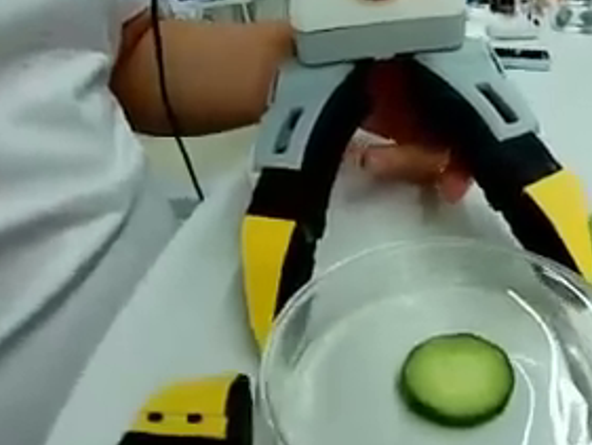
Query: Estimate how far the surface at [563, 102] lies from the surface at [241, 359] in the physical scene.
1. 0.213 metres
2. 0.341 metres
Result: 2
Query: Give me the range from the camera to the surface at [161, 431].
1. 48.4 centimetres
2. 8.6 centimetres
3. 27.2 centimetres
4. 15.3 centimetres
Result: 2
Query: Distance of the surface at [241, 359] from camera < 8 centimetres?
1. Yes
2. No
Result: 2
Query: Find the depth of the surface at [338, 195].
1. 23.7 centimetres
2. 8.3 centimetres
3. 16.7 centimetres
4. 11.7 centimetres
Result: 1
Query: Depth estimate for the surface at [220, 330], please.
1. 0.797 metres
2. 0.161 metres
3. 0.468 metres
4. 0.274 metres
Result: 2
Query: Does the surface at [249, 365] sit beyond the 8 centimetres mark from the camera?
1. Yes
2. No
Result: 1
